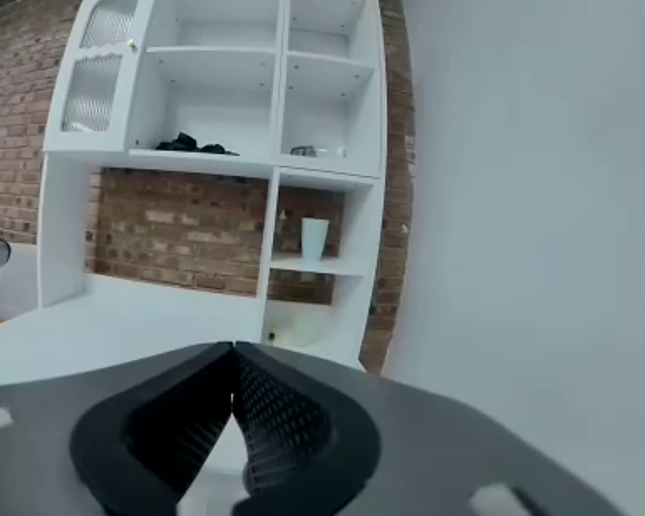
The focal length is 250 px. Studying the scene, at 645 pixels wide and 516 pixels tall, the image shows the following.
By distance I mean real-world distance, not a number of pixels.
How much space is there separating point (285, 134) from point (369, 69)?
1.166 feet

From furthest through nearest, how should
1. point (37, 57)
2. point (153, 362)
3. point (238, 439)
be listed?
point (37, 57)
point (238, 439)
point (153, 362)

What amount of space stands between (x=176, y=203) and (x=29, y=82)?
1085mm

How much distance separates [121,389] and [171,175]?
0.975 meters

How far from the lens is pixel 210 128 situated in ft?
2.490

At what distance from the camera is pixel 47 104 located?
1.859 feet

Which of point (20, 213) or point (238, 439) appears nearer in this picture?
point (238, 439)

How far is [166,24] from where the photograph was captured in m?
0.530

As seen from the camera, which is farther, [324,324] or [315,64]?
[324,324]

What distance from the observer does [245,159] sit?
1.922ft

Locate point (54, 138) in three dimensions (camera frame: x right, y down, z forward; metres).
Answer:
(-0.744, -0.335, 0.404)

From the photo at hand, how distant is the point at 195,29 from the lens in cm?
66.8

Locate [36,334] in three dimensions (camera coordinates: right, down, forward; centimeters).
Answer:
(-69.8, 23.7, 37.7)

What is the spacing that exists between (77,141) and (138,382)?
2.585 ft

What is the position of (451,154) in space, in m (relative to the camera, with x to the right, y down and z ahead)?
(0.471, -0.341, 0.862)

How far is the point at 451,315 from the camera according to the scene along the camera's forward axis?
843 millimetres

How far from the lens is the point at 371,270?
28.60 inches

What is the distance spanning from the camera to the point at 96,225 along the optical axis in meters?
0.748

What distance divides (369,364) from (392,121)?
41.63 inches

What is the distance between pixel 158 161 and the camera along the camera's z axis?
23.20 inches

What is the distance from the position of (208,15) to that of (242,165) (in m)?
0.692

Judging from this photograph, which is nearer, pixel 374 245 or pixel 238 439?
pixel 238 439

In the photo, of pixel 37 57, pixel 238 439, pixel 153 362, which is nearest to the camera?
pixel 153 362
